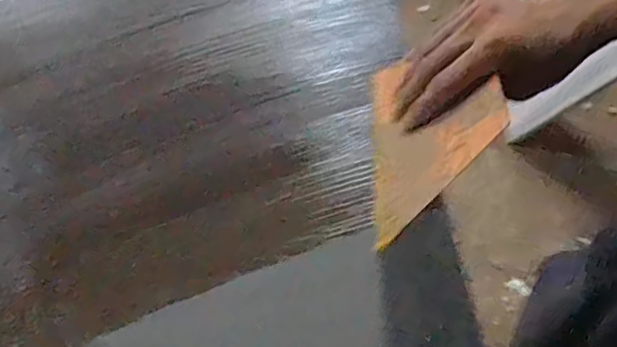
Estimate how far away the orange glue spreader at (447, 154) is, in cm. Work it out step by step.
Edges: (391, 65), (390, 243)
Physical size ≈ 13.4 cm
Size in pixels = √((391 - 390)² + (243 - 65)²) = 178 px
Focal length ≈ 560 px
Distance from the camera = focal length · physical size / size in pixels = 560 · 13.4 / 178 = 42.2 cm
